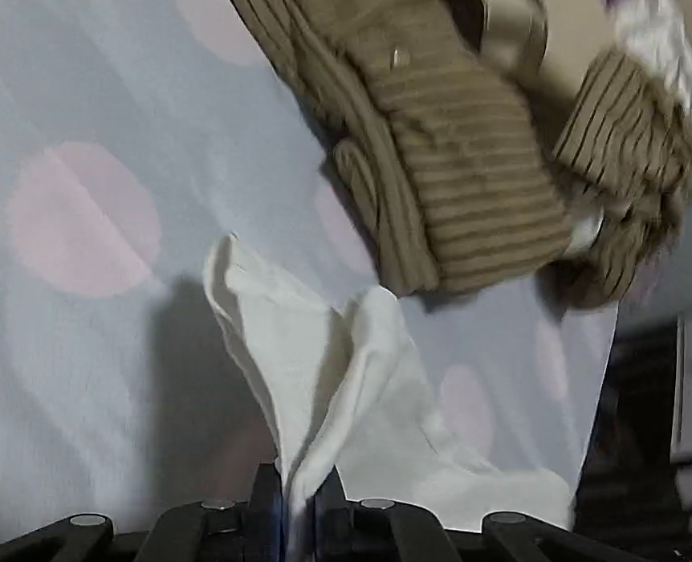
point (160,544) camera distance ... 9 cm
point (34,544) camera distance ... 8 cm
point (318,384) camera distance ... 16 cm
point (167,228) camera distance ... 24 cm
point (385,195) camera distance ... 35 cm
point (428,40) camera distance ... 36 cm
